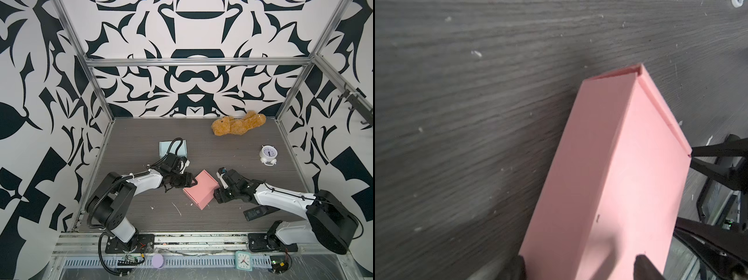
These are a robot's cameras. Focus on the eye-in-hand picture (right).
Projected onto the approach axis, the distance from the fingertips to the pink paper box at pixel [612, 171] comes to 1.8 centimetres.
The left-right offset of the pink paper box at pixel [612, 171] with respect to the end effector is 1.7 centimetres right.
